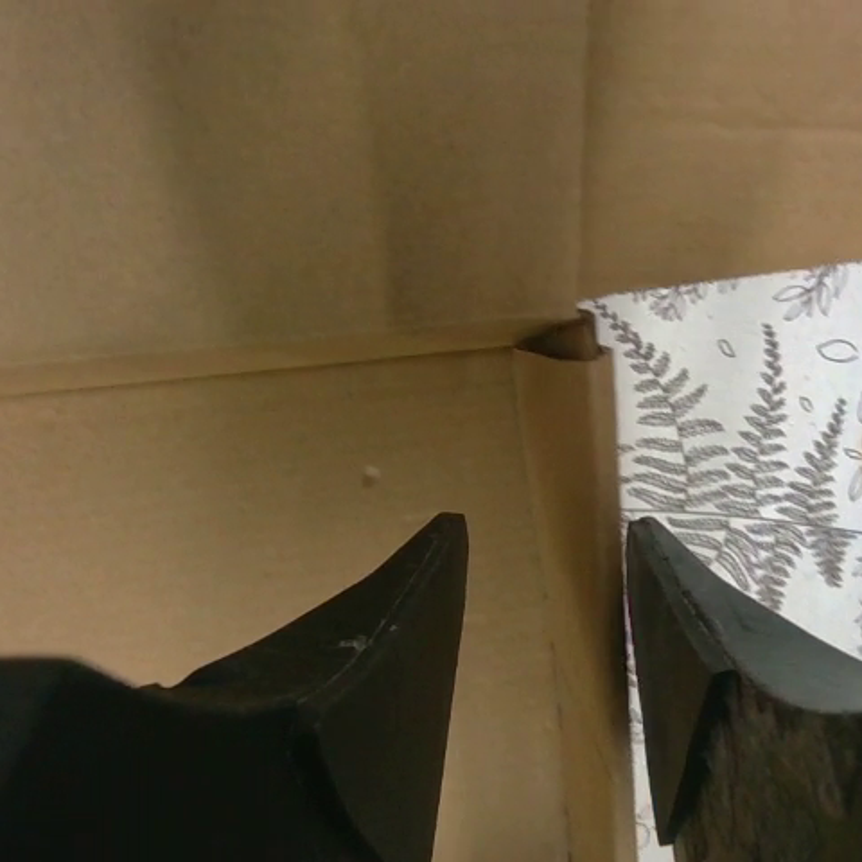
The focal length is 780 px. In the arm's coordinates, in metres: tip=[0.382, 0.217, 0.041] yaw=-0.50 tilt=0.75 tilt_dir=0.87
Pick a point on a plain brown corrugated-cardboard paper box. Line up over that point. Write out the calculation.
Plain brown corrugated-cardboard paper box: pixel (196, 237)
Going straight down, the gripper lands at: (521, 498)
Gap right in the image ≈ -0.052 m
Gap up in the image ≈ 0.050 m
Image right, in the arm's axes = (cos(yaw), sin(yaw)) = (cos(-0.50), sin(-0.50)) = (0.878, -0.479)
Image up, in the arm's axes = (-sin(yaw), cos(yaw)) = (0.479, 0.878)
Move = gap right × image right + gap up × image up = -0.052 × (0.878, -0.479) + 0.050 × (0.479, 0.878) = (-0.022, 0.069) m
Target = tip + move = (0.382, 0.217) + (-0.022, 0.069) = (0.360, 0.286) m
Distance to move = √((-0.022)² + 0.069²) = 0.072 m
Lined up before moving (within 0.02 m)? 0.072 ≥ 0.02, so no
